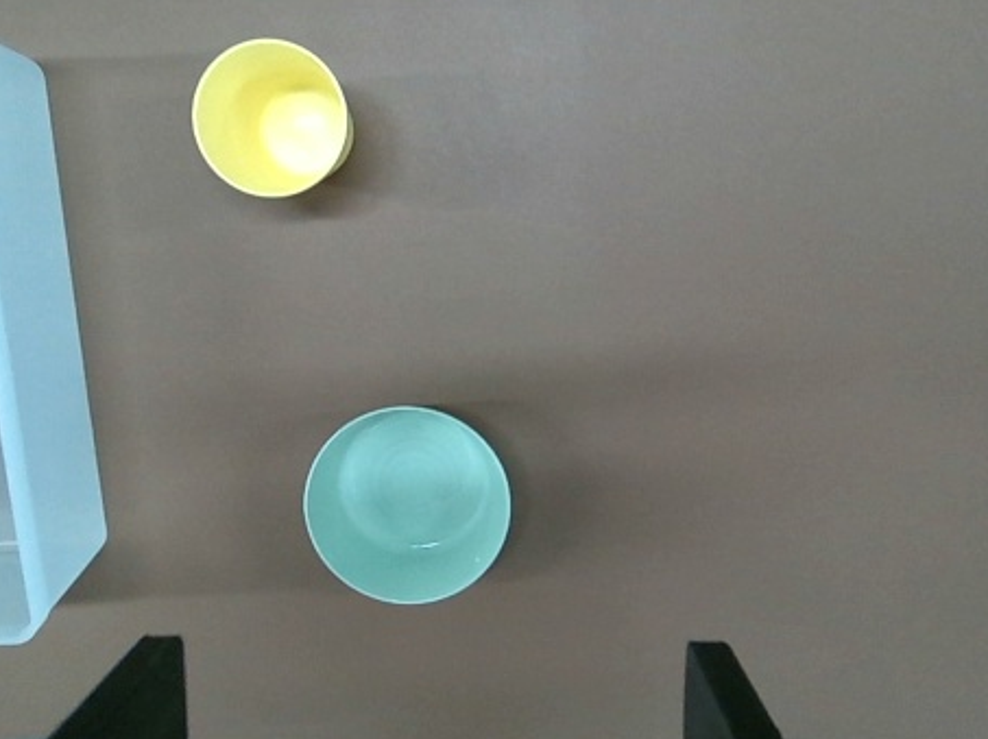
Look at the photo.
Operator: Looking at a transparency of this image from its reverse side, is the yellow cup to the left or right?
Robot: right
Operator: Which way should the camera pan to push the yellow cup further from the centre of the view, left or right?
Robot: right
